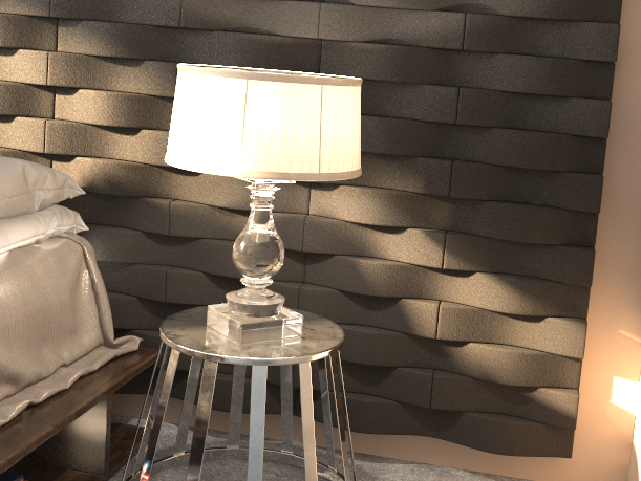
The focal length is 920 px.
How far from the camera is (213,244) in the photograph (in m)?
2.68

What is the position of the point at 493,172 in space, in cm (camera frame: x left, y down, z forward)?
(-47, -18, 247)

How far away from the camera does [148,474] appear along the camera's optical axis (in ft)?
7.15

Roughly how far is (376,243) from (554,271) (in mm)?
497

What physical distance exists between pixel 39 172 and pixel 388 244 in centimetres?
99

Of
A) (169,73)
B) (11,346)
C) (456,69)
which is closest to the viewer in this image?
(11,346)

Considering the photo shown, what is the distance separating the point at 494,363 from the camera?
254 centimetres

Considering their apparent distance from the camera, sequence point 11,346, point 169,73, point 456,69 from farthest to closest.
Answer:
point 169,73 → point 456,69 → point 11,346

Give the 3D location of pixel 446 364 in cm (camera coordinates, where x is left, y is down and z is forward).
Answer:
(-35, 35, 261)

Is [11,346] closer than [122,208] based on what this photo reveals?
Yes

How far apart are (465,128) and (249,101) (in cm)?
76

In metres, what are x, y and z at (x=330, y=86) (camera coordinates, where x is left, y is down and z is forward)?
(-0.02, -0.34, 2.01)

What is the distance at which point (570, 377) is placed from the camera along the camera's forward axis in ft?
8.31

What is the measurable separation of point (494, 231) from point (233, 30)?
3.01 feet

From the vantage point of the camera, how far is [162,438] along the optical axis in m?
2.79

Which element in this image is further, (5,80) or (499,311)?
(5,80)

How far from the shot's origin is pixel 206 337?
2202mm

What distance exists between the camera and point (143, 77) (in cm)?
266

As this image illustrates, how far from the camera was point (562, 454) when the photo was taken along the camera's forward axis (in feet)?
8.45

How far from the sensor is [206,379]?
6.93ft

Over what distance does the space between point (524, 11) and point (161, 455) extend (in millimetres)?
1583

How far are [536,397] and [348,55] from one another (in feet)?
3.53

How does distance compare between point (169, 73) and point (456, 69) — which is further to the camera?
point (169, 73)
